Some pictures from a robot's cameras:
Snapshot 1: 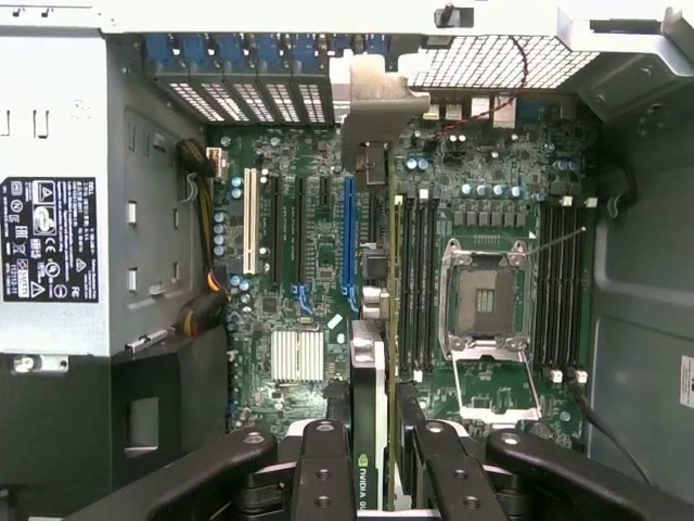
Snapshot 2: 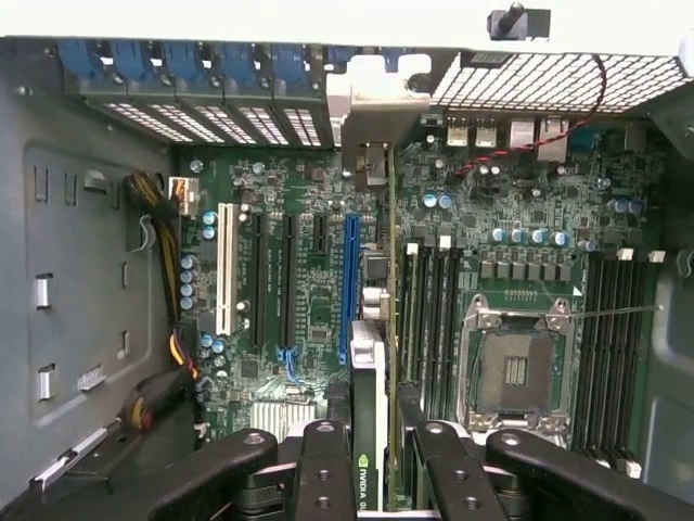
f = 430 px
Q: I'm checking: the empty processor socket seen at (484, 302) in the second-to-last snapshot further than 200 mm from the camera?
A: yes
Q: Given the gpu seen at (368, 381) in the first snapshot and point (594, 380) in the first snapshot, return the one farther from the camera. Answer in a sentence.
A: Of the gpu seen at (368, 381) in the first snapshot and point (594, 380) in the first snapshot, the one farther from the camera is point (594, 380) in the first snapshot.
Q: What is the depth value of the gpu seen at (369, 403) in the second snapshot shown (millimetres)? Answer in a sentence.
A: Along the camera's viewing axis, the gpu seen at (369, 403) in the second snapshot shown is 137 mm out.
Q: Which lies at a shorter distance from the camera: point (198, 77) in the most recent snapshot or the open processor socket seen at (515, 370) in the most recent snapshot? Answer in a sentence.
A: In the comparison between point (198, 77) in the most recent snapshot and the open processor socket seen at (515, 370) in the most recent snapshot, the closer to the camera is point (198, 77) in the most recent snapshot.
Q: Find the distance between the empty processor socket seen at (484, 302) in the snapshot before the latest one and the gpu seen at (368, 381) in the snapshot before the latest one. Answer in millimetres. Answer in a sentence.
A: The vector from the empty processor socket seen at (484, 302) in the snapshot before the latest one to the gpu seen at (368, 381) in the snapshot before the latest one has a length of 249 mm.
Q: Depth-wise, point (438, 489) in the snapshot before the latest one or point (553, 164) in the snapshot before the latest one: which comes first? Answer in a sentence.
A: Of point (438, 489) in the snapshot before the latest one and point (553, 164) in the snapshot before the latest one, the one in front from the camera's view is point (438, 489) in the snapshot before the latest one.
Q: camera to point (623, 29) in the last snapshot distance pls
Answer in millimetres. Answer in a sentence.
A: The range from the camera to point (623, 29) in the last snapshot is 131 mm.
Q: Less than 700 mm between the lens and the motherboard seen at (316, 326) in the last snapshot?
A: yes
